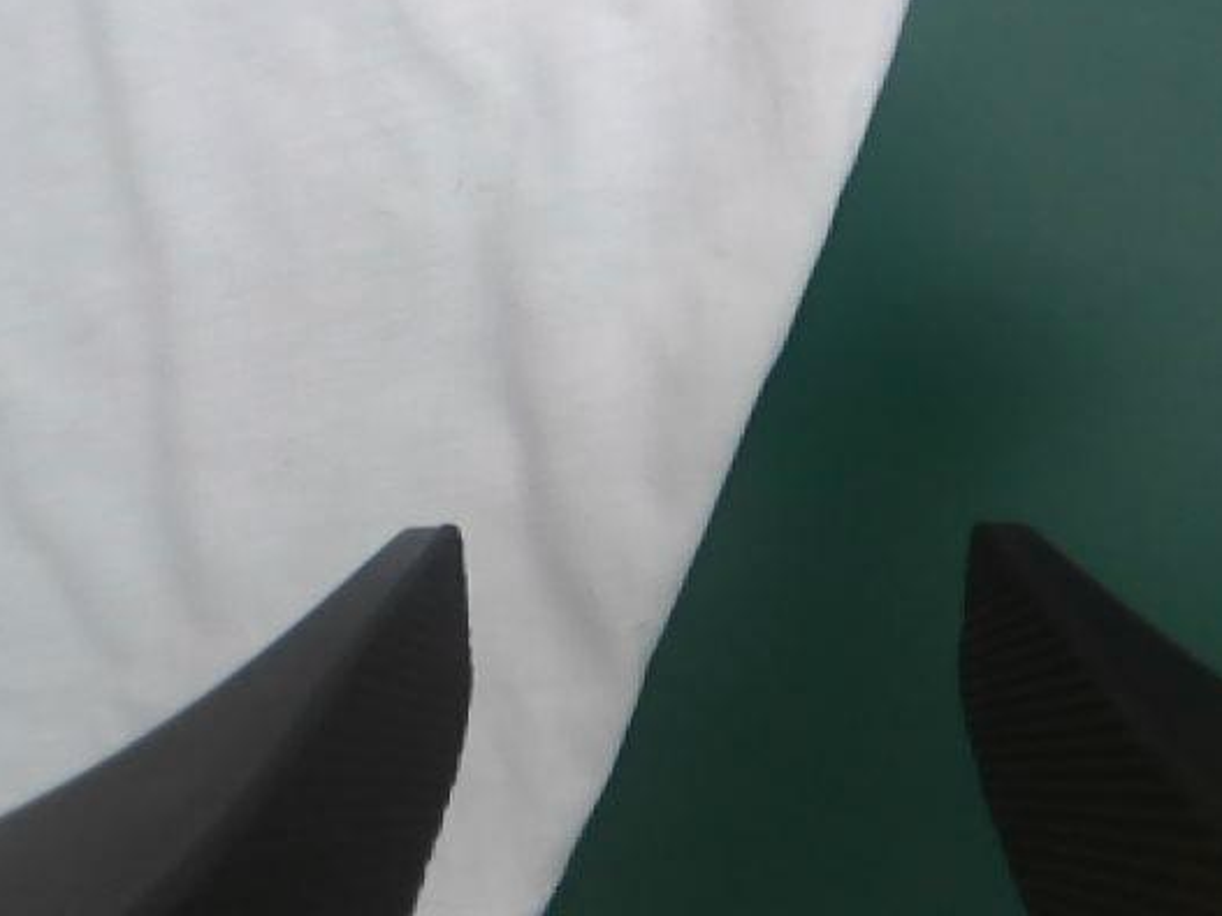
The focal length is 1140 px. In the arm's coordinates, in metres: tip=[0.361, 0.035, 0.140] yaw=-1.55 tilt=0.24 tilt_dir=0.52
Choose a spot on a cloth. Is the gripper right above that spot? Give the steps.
Cloth: pixel (372, 151)
Spot straight below the gripper: (748, 441)
Error right in the picture ~ -0.062 m
Error up in the picture ~ 0.045 m
Picture right, in the arm's axes = (cos(yaw), sin(yaw)) = (cos(-1.55), sin(-1.55)) = (0.021, -1.000)
Picture up, in the arm's axes = (-sin(yaw), cos(yaw)) = (1.000, 0.021)
Move = error right * picture right + error up * picture up = -0.062 * (0.021, -1.000) + 0.045 * (1.000, 0.021) = (0.044, 0.063) m
New position = tip + move = (0.361, 0.035) + (0.044, 0.063) = (0.405, 0.098) m
Length of the move = sqrt(0.044**2 + 0.063**2) = 0.077 m
Lined up (within 0.02 m)? 0.077 >= 0.02, so no
